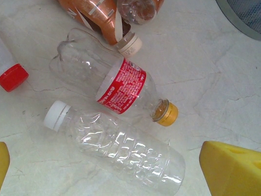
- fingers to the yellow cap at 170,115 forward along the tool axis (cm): 11.5
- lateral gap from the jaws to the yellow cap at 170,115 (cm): 7.9 to the right
